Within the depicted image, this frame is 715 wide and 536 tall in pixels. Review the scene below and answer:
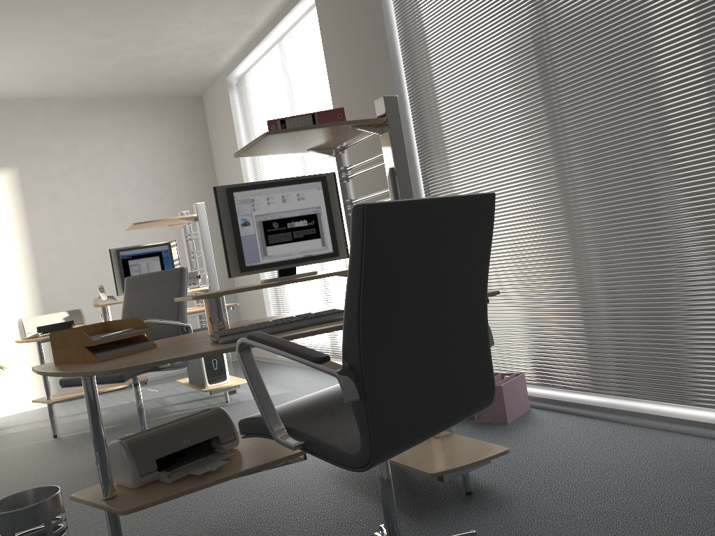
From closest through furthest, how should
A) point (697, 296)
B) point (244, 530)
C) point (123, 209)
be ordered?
point (244, 530) < point (697, 296) < point (123, 209)

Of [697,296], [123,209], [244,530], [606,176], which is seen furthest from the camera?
[123,209]

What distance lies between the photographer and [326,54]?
14.8ft

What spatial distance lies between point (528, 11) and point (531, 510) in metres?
2.26

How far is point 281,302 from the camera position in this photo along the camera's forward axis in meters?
6.09

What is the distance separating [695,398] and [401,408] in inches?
68.5

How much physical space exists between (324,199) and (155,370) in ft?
5.10

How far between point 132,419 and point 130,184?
281 cm

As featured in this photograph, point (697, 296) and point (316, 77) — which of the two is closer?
point (697, 296)

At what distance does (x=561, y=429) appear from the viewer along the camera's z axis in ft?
9.27

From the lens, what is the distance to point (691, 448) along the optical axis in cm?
236

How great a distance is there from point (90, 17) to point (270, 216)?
3.05 m

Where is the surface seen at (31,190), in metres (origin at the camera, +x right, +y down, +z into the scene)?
(-3.18, -0.76, 6.04)

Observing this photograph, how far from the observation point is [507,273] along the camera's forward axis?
3388mm

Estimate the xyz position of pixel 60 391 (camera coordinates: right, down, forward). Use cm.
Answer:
(-290, 120, 605)

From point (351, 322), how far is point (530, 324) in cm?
216

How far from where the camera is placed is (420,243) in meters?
1.42

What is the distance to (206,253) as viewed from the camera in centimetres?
496

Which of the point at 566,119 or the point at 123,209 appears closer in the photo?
the point at 566,119

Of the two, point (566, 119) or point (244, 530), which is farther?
point (566, 119)

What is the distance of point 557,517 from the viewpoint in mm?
1992

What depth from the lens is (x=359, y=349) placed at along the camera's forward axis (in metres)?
1.35

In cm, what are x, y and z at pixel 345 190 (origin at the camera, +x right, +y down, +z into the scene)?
(-6, -37, 295)
